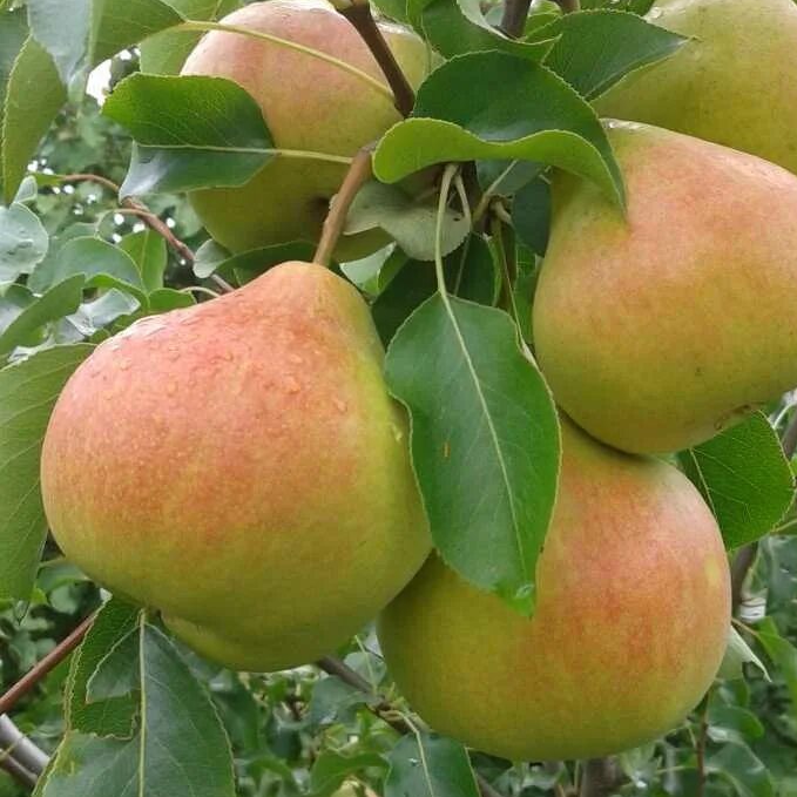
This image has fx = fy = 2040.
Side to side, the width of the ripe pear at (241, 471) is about 8.0 centimeters.
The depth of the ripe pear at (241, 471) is 42.6 centimeters.
